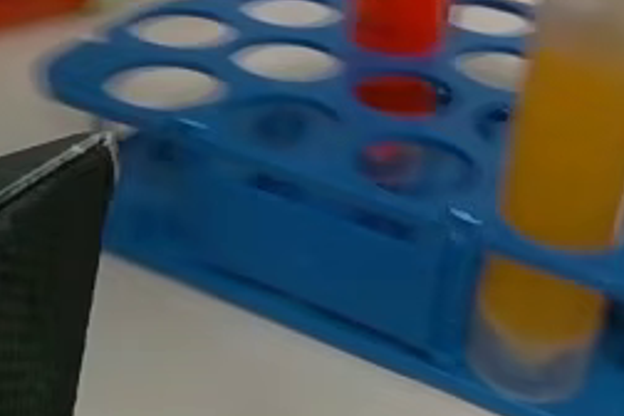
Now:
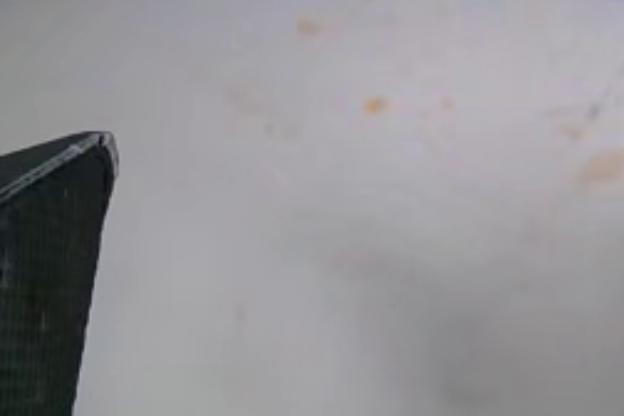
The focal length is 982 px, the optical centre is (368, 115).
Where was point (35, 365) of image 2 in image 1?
on the gripper
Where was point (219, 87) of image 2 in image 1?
out of view
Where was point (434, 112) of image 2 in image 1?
out of view
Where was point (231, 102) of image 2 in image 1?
out of view
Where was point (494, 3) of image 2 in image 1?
out of view
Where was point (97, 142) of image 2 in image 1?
on the gripper
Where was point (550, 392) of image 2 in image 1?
out of view
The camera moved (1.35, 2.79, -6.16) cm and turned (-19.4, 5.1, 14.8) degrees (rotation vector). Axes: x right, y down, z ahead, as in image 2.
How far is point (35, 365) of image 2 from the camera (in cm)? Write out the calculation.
Same point in image 1: it moves with the camera, so can't triangulate
Estimated depth ≈ 7.8 cm
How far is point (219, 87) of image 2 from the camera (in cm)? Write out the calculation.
Same point in image 1: out of view, so can't triangulate
Estimated depth ≈ 26.8 cm
